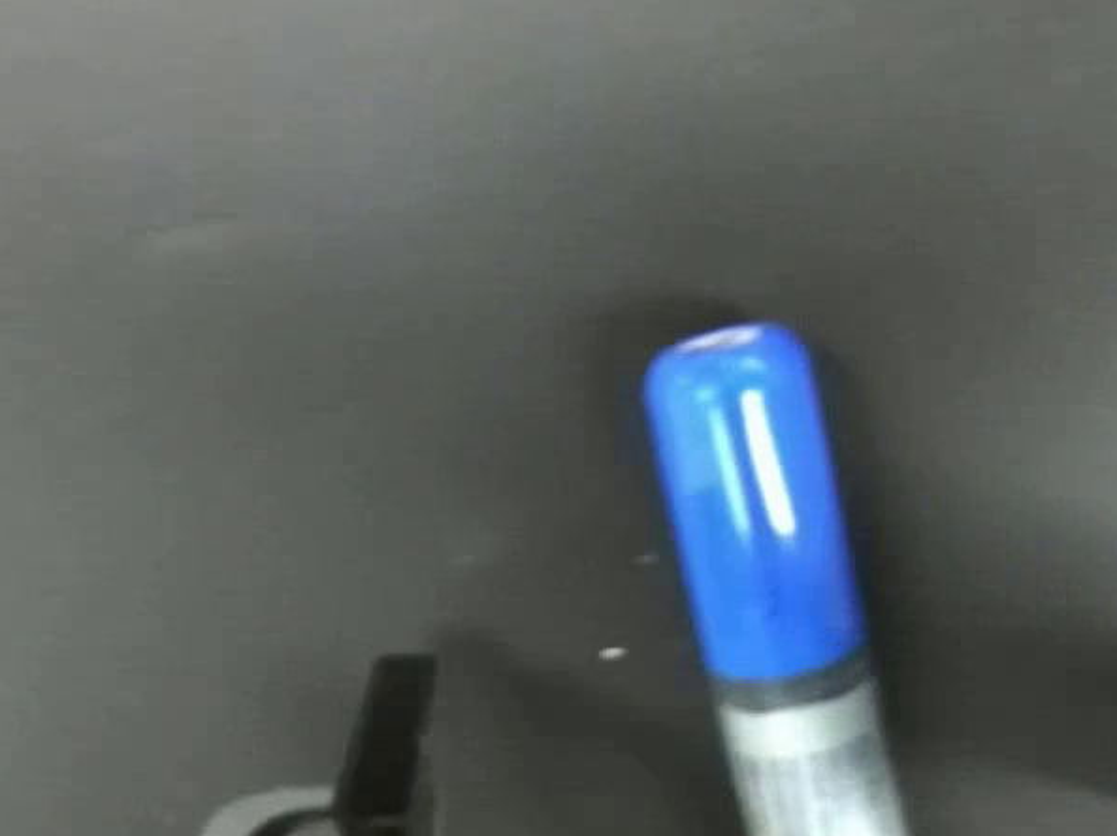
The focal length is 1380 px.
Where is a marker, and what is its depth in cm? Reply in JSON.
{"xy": [733, 405], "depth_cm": 14.5}
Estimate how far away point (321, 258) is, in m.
0.159
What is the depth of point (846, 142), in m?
0.147
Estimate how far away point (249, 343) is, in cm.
16.4
